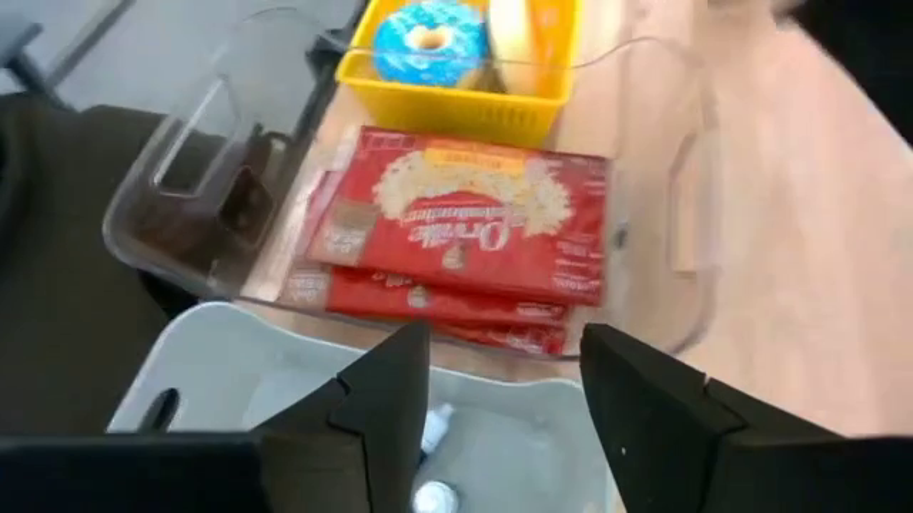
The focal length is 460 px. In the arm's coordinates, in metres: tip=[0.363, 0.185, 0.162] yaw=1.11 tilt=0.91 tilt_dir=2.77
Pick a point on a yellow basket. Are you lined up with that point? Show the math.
Yellow basket: at (457, 121)
Spot straight below the gripper: (514, 445)
Gap right in the image ≈ -0.026 m
Gap up in the image ≈ 0.200 m
Image right, in the arm's axes = (cos(yaw), sin(yaw)) = (cos(1.11), sin(1.11)) = (0.445, 0.896)
Image up, in the arm's axes = (-sin(yaw), cos(yaw)) = (-0.896, 0.445)
Move = gap right * image right + gap up * image up = -0.026 * (0.445, 0.896) + 0.200 * (-0.896, 0.445) = (-0.191, 0.066) m
New position = tip + move = (0.363, 0.185) + (-0.191, 0.066) = (0.172, 0.251) m
Distance to move = sqrt((-0.191)^2 + 0.066^2) = 0.202 m
Lined up (within 0.02 m)? 0.202 >= 0.02, so no
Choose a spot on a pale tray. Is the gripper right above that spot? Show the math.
Pale tray: at (258, 372)
Spot straight below the gripper: (514, 445)
Gap right in the image ≈ -0.139 m
Gap up in the image ≈ 0.037 m
Image right, in the arm's axes = (cos(yaw), sin(yaw)) = (cos(1.11), sin(1.11)) = (0.445, 0.896)
Image up, in the arm's axes = (-sin(yaw), cos(yaw)) = (-0.896, 0.445)
Move = gap right * image right + gap up * image up = -0.139 * (0.445, 0.896) + 0.037 * (-0.896, 0.445) = (-0.095, -0.108) m
New position = tip + move = (0.363, 0.185) + (-0.095, -0.108) = (0.268, 0.077) m
Distance to move = sqrt((-0.095)^2 + (-0.108)^2) = 0.144 m
Lined up (within 0.02 m)? 0.144 >= 0.02, so no
